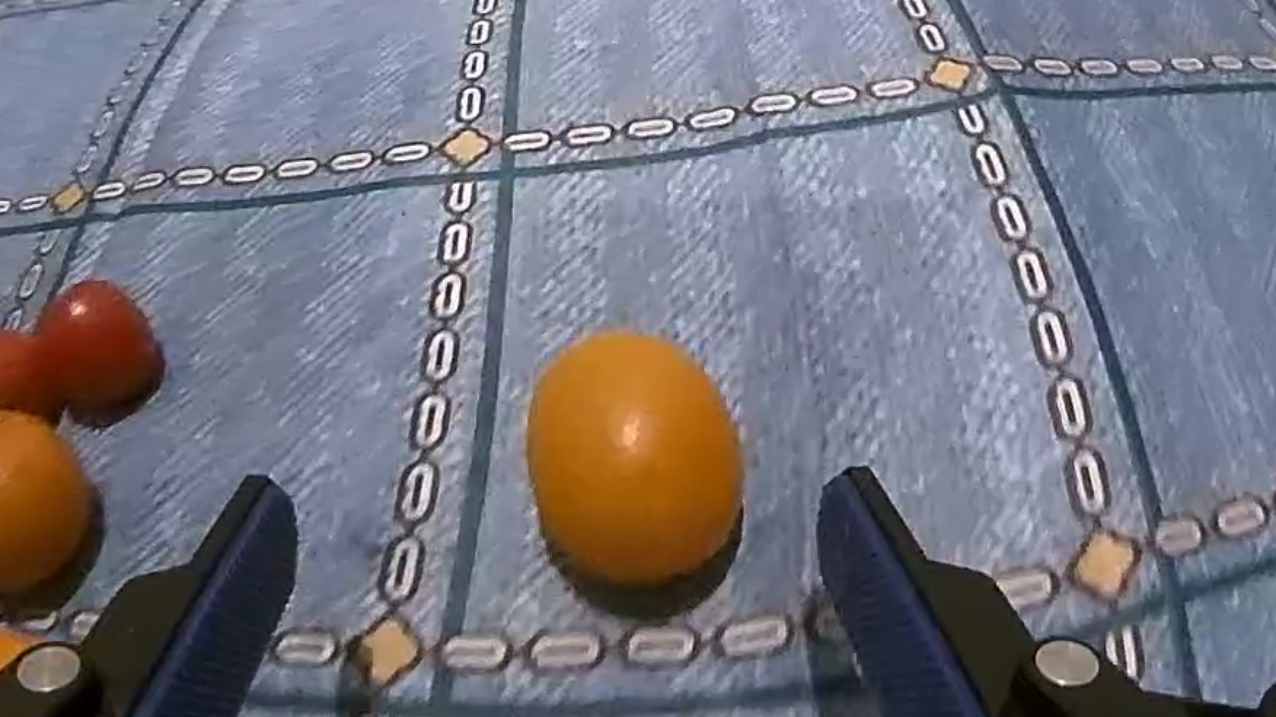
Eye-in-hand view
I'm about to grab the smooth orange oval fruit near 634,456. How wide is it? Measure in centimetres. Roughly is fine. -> ~3 cm
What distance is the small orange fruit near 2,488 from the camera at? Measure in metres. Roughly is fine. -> ~0.15 m
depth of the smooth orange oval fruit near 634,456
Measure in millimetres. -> ~135 mm
